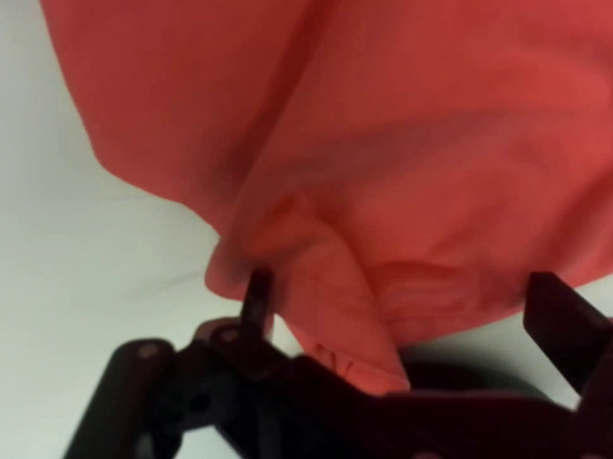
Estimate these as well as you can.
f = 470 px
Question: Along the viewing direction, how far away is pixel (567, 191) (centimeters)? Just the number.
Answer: 15.7

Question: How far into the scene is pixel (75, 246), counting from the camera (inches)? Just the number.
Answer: 7.1

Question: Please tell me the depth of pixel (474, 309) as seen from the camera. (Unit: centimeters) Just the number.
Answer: 17.8

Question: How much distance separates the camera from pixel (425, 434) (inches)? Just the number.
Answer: 3.0

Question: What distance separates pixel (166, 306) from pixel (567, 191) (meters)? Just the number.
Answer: 0.155

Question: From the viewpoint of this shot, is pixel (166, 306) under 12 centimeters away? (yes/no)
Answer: No

